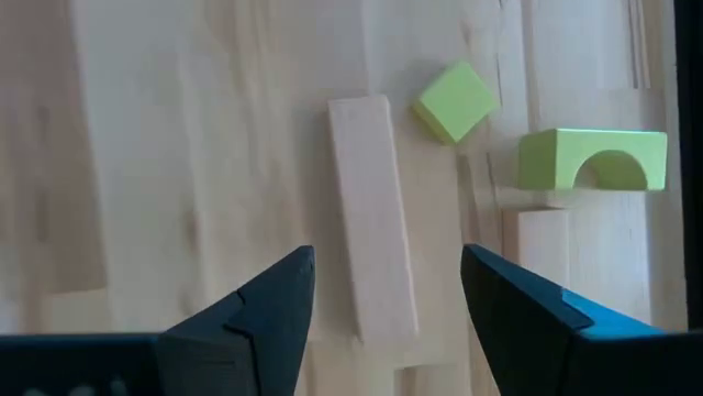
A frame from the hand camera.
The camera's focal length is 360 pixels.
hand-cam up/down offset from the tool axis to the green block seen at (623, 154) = up 16 millimetres
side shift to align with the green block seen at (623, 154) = right 117 millimetres
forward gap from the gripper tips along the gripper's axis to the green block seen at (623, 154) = 71 millimetres
